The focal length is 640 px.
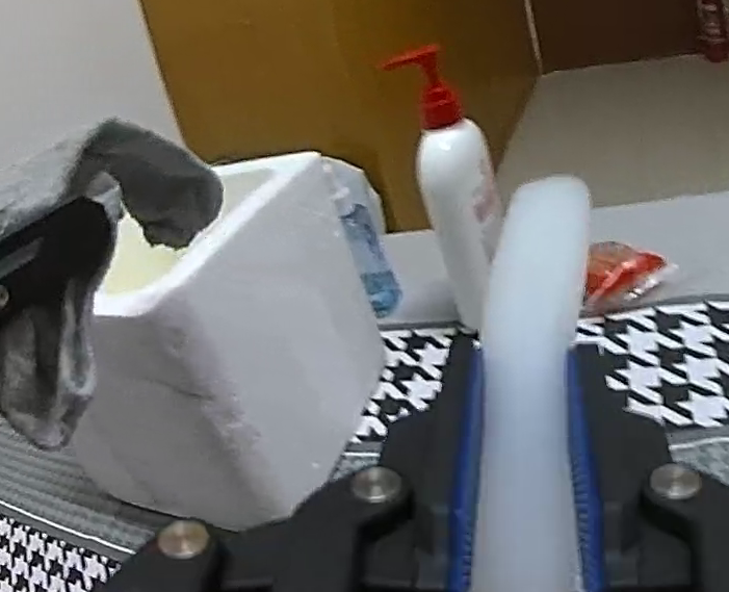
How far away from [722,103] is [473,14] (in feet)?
4.073

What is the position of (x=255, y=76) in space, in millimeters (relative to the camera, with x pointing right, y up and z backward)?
(-301, 550, -1572)

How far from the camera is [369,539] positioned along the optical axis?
80mm

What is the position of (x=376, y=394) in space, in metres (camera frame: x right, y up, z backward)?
(0.007, -0.067, -0.435)

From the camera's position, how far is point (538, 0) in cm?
342.5

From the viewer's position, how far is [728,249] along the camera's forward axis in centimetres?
42.6

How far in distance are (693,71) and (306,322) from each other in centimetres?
337.8

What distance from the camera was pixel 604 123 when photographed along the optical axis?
2717 mm

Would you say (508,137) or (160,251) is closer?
(160,251)

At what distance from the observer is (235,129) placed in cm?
169.0

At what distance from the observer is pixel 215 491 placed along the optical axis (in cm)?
33.5

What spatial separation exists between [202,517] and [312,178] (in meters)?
0.216

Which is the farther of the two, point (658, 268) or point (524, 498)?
point (658, 268)

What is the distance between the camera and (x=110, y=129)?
0.171 metres

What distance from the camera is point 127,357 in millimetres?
290

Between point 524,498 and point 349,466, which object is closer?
point 524,498

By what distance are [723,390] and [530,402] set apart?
0.271 meters

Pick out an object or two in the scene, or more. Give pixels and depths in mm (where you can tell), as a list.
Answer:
- white foam strip (531, 323): 123 mm
- box (228, 339): 306 mm
- red packet (618, 271): 414 mm
- small blue-labelled bottle (367, 253)
- sock (162, 177): 208 mm
- white pump bottle (453, 205): 404 mm
